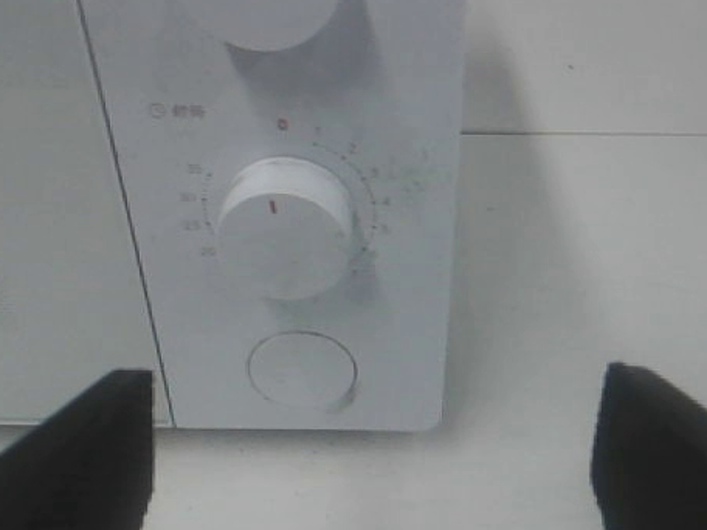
Estimate how far the point at (107, 363) lies from the point at (596, 248) in the physical scene. A rough figure will do.
10in
the depth at the point at (107, 363)? A rough figure will do.
10in
Estimate the distance that separates the point at (324, 340) and the point at (642, 285). A rough figure will do.
7in
camera to the point at (596, 248) distance pls
A rough figure will do.
15in
Who's farther from the camera here, the point at (523, 352) or the point at (324, 340)?
the point at (523, 352)
camera-to-point at (513, 368) minus camera-to-point at (10, 296)? A rough figure will do.
3in
please estimate depth for the point at (642, 285)
A rough figure will do.
14in
Using depth, how far is the point at (513, 368) from the point at (10, 296)? A rough figure will do.
8in
